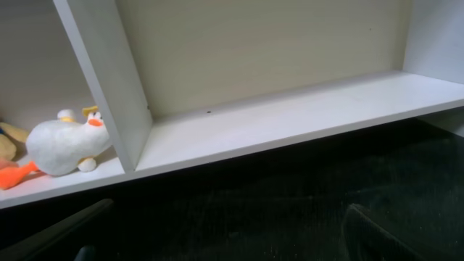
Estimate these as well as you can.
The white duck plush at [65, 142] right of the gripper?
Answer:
nope
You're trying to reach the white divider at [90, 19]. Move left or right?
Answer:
left
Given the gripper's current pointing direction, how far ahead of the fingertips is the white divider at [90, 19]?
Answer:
22.8 cm
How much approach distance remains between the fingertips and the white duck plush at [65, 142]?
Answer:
18.8 cm
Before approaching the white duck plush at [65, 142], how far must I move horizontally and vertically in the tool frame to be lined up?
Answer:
left: 22.0 cm / down: 8.4 cm
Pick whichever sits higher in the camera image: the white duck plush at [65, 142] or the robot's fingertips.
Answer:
the white duck plush at [65, 142]
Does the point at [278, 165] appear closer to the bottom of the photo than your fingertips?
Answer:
nope
